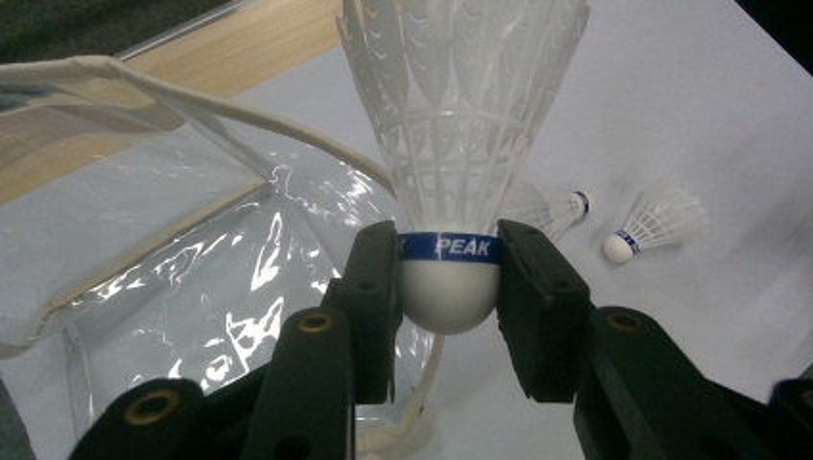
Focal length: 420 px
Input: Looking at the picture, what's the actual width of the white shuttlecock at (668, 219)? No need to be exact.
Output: I'd estimate 4 cm.
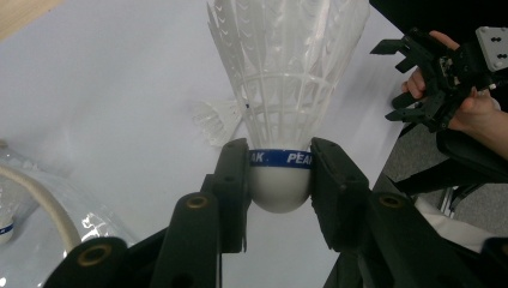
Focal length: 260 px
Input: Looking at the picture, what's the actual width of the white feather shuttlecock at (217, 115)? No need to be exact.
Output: I'd estimate 6 cm.
